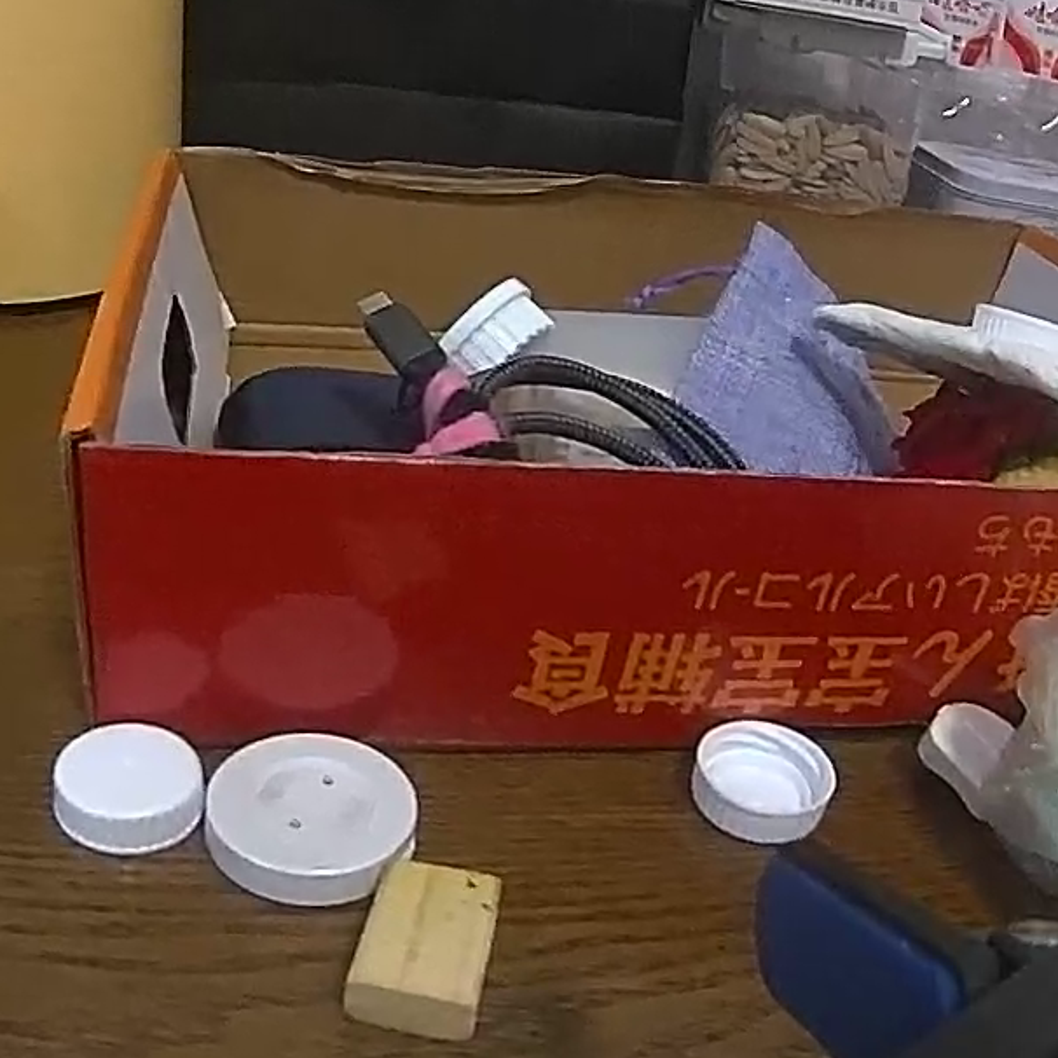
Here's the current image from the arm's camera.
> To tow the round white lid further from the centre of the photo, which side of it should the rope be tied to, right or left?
left
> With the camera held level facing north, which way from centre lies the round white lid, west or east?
west
